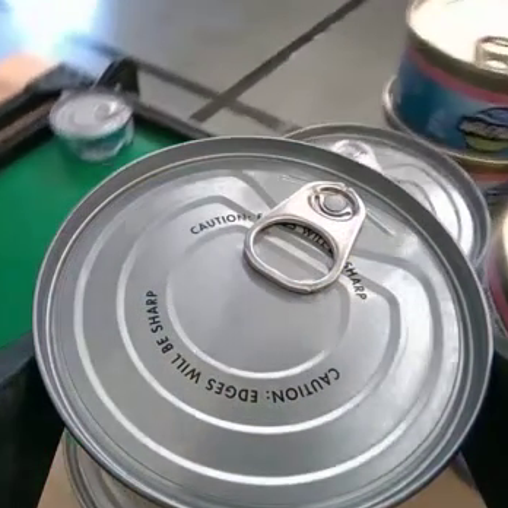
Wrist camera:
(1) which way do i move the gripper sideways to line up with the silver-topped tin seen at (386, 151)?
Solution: right
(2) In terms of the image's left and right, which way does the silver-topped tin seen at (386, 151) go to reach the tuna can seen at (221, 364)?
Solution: left
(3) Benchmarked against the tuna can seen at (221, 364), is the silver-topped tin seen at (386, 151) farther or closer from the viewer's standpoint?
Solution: farther
